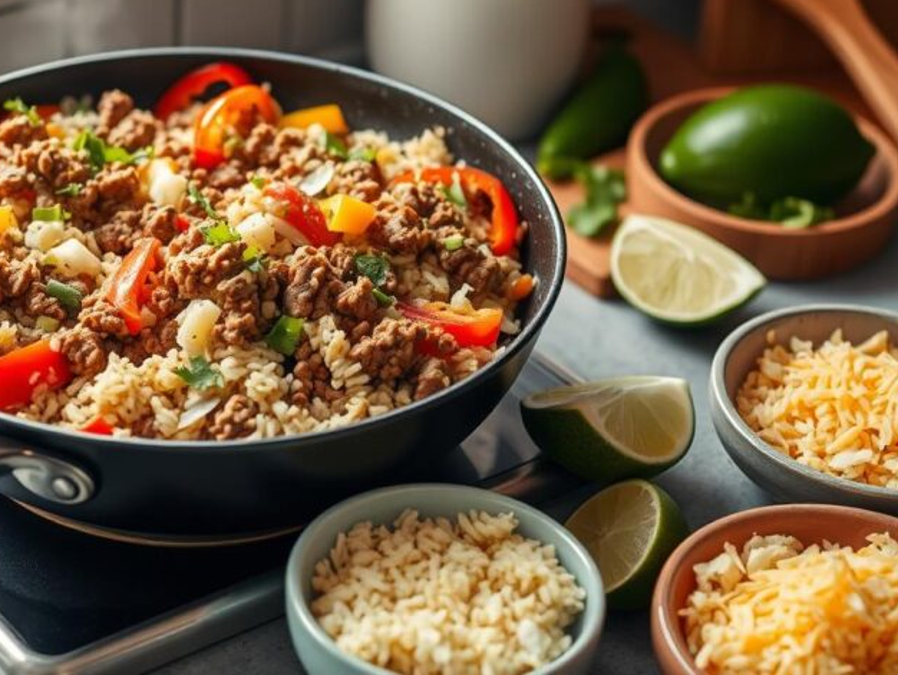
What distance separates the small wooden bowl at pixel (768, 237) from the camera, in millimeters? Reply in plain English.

Relative to the camera, the small wooden bowl at pixel (768, 237) sits at a depth of 1168 mm.

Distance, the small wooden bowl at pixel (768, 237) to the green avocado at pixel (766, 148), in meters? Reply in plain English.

In the real scene, the small wooden bowl at pixel (768, 237) and the green avocado at pixel (766, 148) are separated by 0.040 m, point to point.

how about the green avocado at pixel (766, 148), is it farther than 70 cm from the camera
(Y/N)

Y

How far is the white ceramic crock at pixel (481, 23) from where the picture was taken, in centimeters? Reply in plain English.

The camera sees the white ceramic crock at pixel (481, 23) at a depth of 121.1 cm.

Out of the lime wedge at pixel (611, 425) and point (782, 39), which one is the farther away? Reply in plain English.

Between the lime wedge at pixel (611, 425) and point (782, 39), the object deeper in the scene is point (782, 39).

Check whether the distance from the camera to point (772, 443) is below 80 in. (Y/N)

Y

